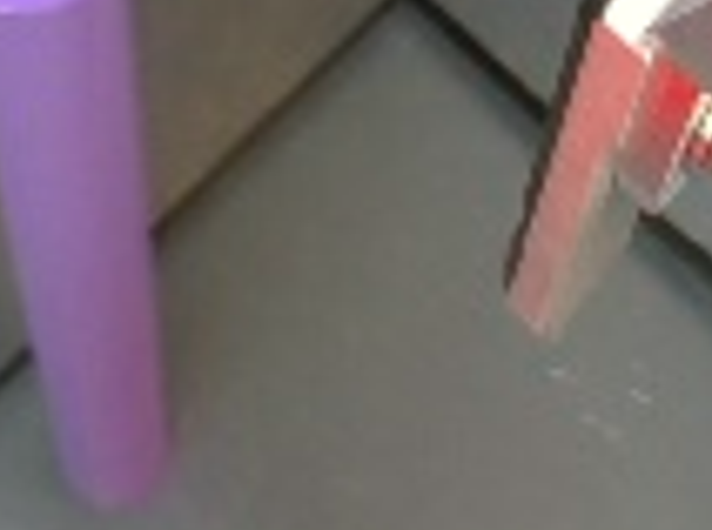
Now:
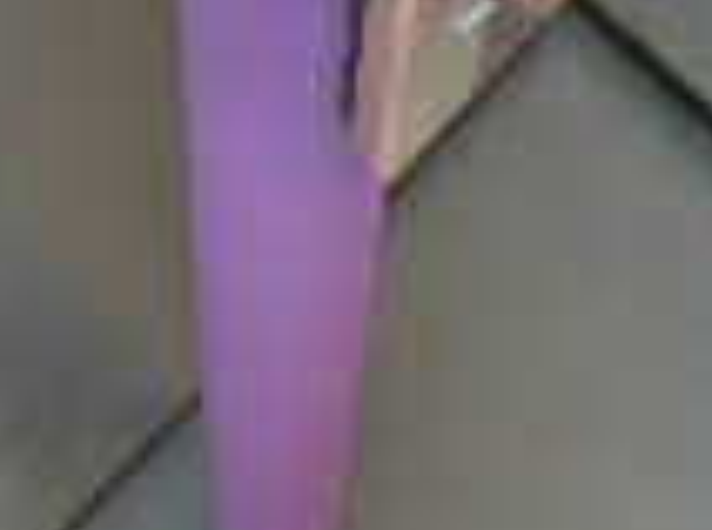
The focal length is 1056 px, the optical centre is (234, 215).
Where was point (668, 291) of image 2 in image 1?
[474, 242]
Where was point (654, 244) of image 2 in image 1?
[466, 201]
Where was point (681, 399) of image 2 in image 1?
[479, 334]
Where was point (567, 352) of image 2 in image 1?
[381, 294]
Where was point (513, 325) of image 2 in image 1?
[335, 271]
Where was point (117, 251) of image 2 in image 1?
out of view
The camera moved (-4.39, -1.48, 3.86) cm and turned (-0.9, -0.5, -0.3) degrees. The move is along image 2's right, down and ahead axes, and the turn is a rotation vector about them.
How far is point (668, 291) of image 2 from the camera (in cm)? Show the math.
Match in image 1: (474, 242)
Lens distortion: small, but non-square pixels can throw off triangulation
Estimated depth ≈ 30.1 cm
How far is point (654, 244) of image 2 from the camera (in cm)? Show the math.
Match in image 1: (466, 201)
Lens distortion: small
With the camera's turn undone = (466, 201) rotated by (0.9, 0.5, 0.3) degrees = (476, 186)
Shift in x = 476 - 654 = -178 px
Pixels from centre = 476 - 234 = 242 px
Depth = (focal length · move right - pixels from centre · move ahead) / shift = (1056 · (-4.39) - 242 · 3.86) / (-178) = (-4635.84 - 934.12) / (-178) = -5569.96 / (-178) = 31.3 cm
